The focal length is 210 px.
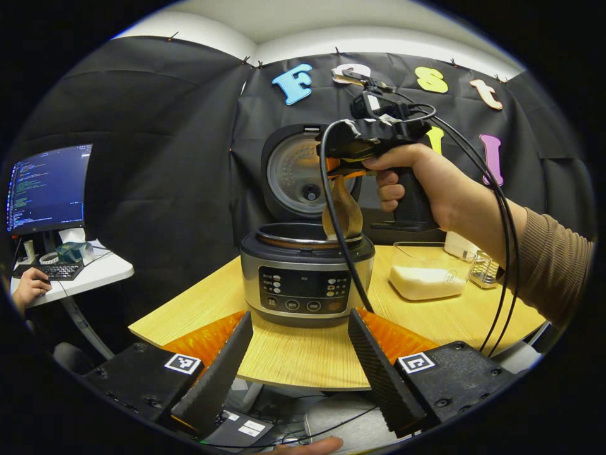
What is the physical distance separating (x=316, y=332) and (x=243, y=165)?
3.012 ft

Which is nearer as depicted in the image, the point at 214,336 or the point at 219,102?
the point at 214,336

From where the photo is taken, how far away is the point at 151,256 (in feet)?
2.372

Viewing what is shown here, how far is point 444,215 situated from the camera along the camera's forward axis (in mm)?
162

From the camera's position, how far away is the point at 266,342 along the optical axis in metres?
0.245

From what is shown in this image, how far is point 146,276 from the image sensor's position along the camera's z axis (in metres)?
0.703

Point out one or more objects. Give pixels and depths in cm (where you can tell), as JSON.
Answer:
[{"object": "monitor", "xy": [48, 188]}, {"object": "small white desk", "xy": [91, 273]}, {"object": "keyboard", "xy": [53, 270]}, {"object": "rice cooker", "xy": [307, 272], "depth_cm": 24.6}, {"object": "wooden spoon", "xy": [343, 212]}, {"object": "small glass jar", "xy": [483, 270]}]

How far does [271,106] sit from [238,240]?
86.3 cm

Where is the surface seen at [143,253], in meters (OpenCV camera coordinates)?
(-0.731, 0.133, 0.695)

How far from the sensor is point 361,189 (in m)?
0.828

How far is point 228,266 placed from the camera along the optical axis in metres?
0.553

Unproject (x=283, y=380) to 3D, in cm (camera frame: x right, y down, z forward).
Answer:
(-2.3, 20.3, 16.7)

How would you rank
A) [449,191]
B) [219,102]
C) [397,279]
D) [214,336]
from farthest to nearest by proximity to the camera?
1. [219,102]
2. [397,279]
3. [449,191]
4. [214,336]

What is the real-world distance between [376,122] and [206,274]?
40.71 inches

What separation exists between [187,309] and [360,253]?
32.4 cm

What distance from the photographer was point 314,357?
0.214 m

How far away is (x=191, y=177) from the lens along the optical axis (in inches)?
32.22

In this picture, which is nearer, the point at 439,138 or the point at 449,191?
the point at 449,191
